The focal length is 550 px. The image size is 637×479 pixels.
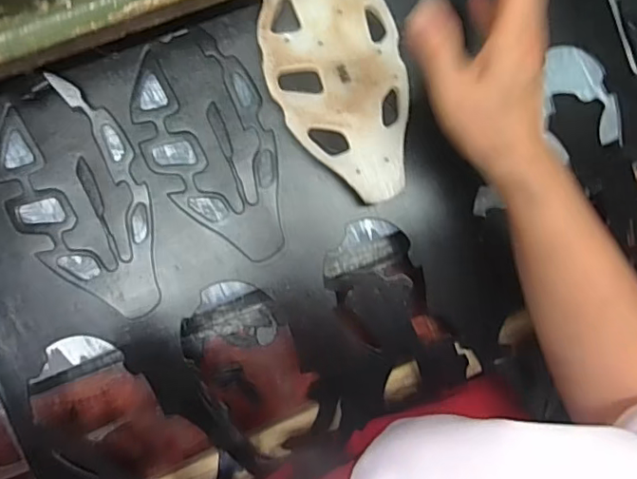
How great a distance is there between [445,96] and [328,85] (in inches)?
3.99

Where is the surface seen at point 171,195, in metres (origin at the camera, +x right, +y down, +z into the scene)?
(-0.109, -0.033, 0.408)

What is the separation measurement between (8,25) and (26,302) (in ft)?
0.61

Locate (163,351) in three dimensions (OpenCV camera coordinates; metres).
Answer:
(-0.115, 0.083, 0.415)

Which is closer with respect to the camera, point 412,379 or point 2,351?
point 2,351

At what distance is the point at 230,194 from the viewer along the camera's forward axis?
408mm

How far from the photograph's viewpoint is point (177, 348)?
0.41 meters

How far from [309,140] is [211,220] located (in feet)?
0.31

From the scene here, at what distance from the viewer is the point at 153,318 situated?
406mm

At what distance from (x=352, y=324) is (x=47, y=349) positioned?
8.75 inches

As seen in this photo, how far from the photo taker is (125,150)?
1.324 feet

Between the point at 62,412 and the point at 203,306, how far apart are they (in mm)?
152

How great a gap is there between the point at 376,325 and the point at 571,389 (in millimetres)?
145

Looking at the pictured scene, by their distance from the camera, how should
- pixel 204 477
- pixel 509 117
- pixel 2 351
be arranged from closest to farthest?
1. pixel 509 117
2. pixel 2 351
3. pixel 204 477

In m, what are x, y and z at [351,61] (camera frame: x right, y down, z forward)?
(0.024, -0.130, 0.393)

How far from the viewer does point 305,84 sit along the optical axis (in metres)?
0.40

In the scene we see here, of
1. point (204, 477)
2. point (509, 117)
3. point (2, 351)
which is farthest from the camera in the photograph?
point (204, 477)

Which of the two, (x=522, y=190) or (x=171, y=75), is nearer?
(x=522, y=190)

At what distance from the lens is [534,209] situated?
33.8 centimetres

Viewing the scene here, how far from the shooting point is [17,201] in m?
0.40

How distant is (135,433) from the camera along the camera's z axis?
1.510 ft

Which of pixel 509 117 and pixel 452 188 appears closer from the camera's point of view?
pixel 509 117

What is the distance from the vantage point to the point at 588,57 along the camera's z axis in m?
0.44
